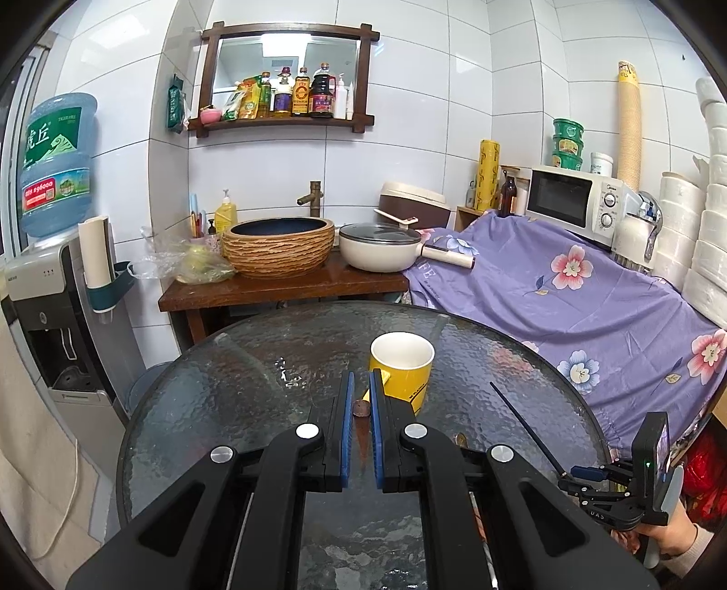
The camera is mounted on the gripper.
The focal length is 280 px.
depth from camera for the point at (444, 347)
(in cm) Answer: 54.8 cm
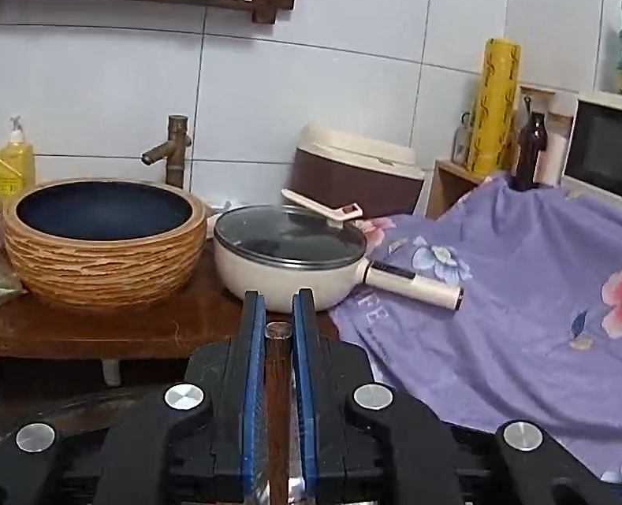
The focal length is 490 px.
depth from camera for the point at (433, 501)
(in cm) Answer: 6.0 cm
